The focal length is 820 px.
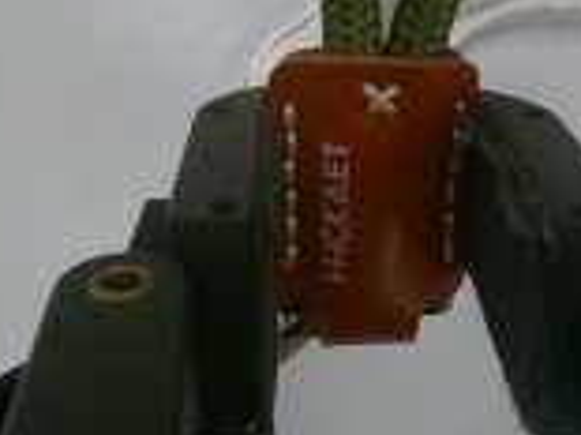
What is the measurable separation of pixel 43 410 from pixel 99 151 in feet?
0.672

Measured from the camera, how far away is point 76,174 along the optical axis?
0.845 feet

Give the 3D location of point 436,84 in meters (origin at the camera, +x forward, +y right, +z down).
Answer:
(0.098, 0.018, -0.016)

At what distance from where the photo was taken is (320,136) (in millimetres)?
99

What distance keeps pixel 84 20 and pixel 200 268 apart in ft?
0.674

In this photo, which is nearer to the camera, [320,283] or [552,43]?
[320,283]

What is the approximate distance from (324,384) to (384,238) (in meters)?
0.168

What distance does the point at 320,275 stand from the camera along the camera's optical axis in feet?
0.337

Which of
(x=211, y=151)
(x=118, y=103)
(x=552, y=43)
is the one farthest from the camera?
(x=552, y=43)

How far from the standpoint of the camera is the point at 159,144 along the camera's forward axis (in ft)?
0.862

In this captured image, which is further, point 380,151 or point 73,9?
point 73,9

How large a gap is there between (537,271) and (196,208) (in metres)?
0.033

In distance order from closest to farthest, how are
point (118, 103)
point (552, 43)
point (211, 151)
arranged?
point (211, 151)
point (118, 103)
point (552, 43)

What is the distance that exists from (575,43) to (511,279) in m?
0.231

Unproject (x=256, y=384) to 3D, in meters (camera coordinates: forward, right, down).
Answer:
(0.081, -0.003, 0.016)

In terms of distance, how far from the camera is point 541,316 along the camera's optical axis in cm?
7.8

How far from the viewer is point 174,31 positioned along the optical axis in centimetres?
26.8

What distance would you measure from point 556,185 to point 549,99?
21.9 centimetres

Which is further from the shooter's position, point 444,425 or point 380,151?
point 444,425

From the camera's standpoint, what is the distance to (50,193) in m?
0.255

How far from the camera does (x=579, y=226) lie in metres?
0.074

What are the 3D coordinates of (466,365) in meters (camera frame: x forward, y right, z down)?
(0.269, 0.058, 0.049)

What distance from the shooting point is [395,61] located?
0.097 meters
